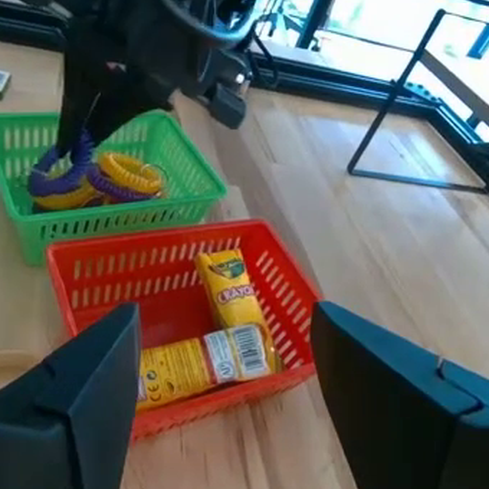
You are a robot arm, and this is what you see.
How far is it, along the gripper's heading, from the fingertips to the red basket at [196, 261]?
=> About 18.7 centimetres
How much left-right adjustment before the fingers are lined up with the red basket at [196, 261]?
=> Left 0.7 centimetres
